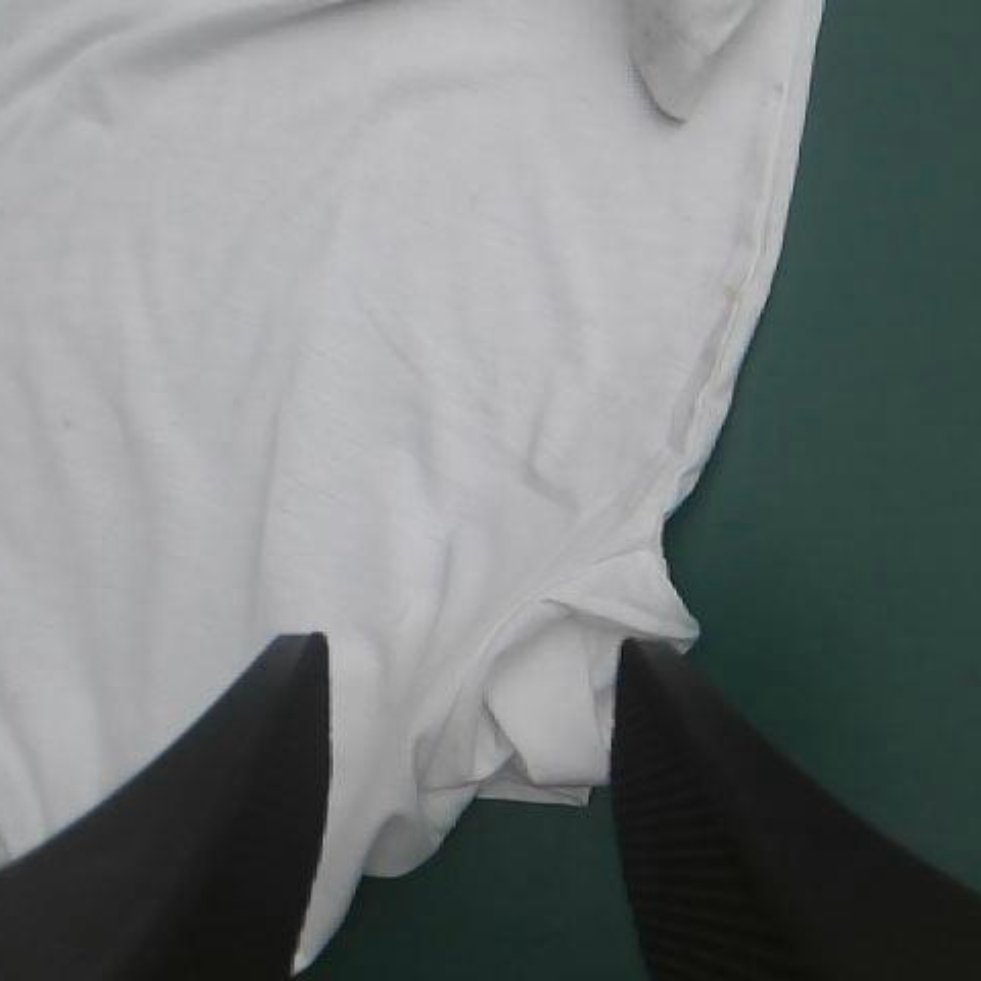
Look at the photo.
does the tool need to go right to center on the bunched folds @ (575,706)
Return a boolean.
true
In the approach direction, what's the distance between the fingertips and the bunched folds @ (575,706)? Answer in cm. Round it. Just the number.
19
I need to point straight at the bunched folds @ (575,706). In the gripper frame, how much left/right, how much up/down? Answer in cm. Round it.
4 right and 13 down
